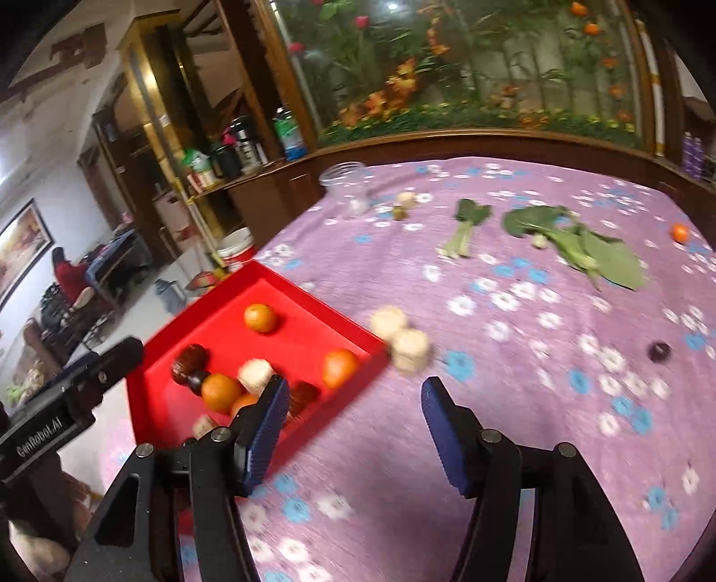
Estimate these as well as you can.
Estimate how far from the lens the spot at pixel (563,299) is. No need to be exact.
approx. 21 centimeters
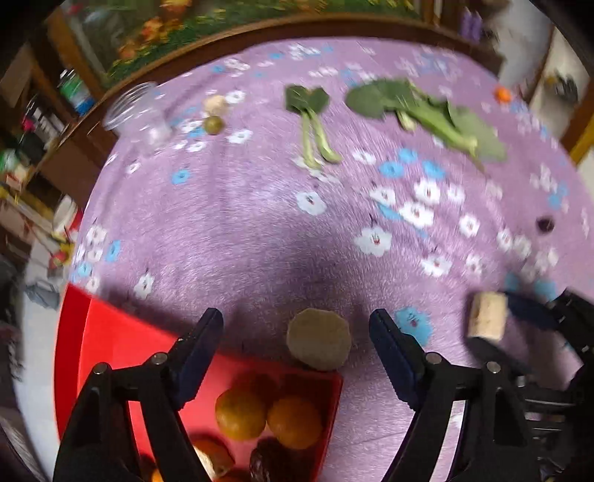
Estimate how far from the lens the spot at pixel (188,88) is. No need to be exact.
approx. 29 centimeters
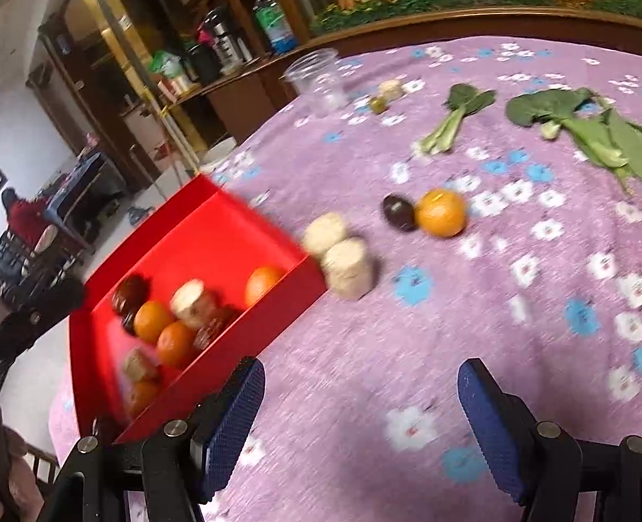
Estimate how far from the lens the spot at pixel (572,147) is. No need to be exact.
approx. 21 centimeters
